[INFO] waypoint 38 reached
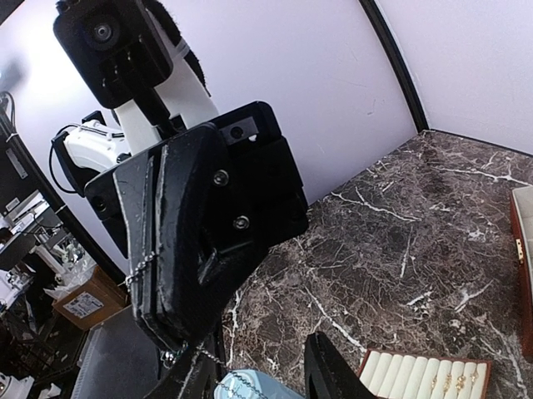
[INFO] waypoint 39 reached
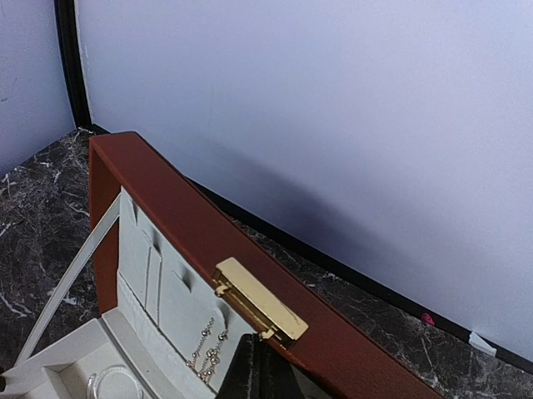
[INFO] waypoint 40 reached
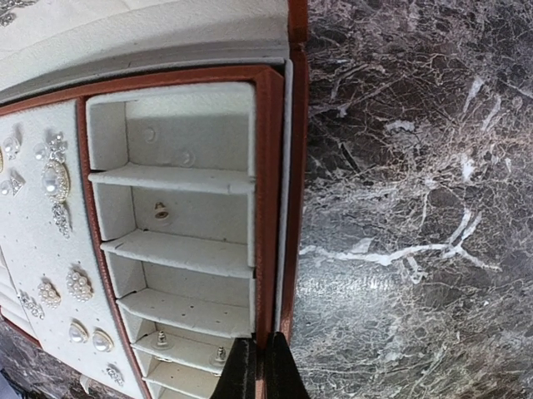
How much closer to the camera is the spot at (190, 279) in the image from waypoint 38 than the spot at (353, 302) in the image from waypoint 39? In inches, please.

10.0 inches

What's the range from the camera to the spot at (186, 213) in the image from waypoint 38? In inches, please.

3.1 inches

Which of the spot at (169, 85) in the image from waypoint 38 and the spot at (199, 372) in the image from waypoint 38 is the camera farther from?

The spot at (169, 85) in the image from waypoint 38

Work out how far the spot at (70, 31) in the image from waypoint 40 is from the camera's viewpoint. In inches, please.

2.8 inches

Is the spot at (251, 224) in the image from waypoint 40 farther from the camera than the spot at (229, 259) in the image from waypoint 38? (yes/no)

No

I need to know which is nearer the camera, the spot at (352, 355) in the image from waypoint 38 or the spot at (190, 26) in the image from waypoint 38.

The spot at (352, 355) in the image from waypoint 38

